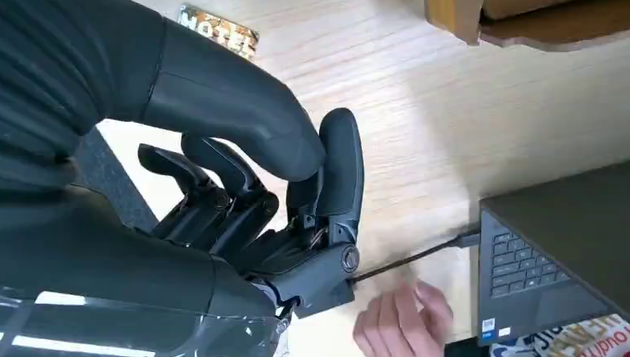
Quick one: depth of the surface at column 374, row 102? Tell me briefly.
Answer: That's 0.274 metres.
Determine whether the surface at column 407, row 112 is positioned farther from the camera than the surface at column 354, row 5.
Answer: yes
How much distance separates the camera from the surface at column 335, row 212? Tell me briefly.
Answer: Looks like 0.127 metres.
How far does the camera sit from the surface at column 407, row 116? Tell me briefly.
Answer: The camera is 0.283 metres from the surface at column 407, row 116.
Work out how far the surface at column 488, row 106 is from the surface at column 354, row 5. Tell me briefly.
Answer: Straight line: 0.137 metres.
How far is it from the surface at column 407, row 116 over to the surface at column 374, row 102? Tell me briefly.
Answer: Roughly 0.031 metres in a straight line.
